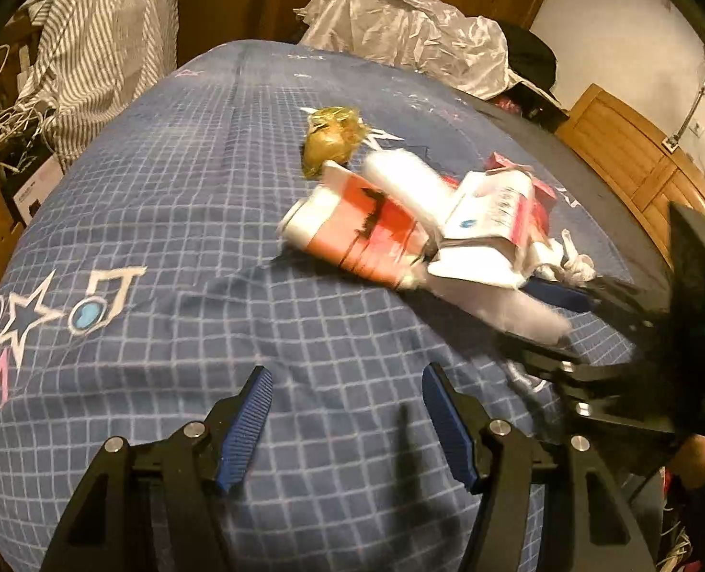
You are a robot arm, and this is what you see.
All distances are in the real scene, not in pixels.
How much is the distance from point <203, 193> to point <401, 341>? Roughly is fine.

17 centimetres

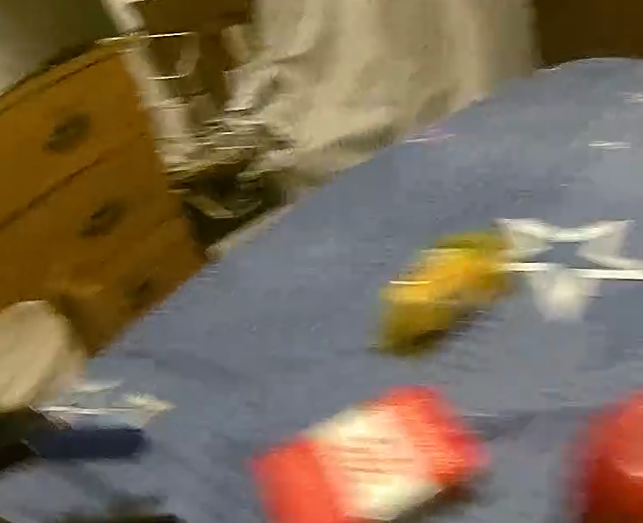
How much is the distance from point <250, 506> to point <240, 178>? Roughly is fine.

101 centimetres

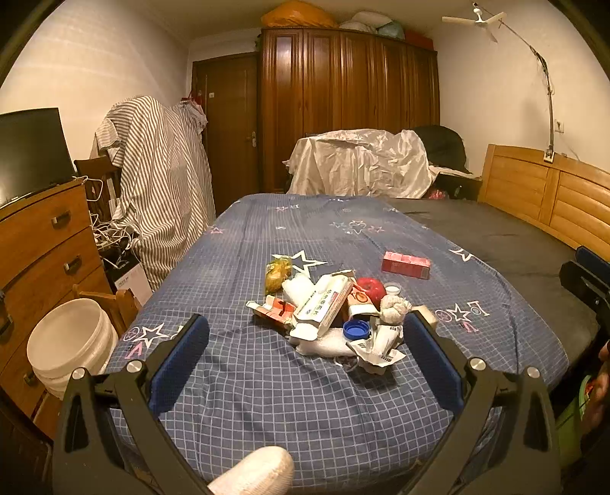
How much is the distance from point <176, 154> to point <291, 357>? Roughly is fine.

165 centimetres

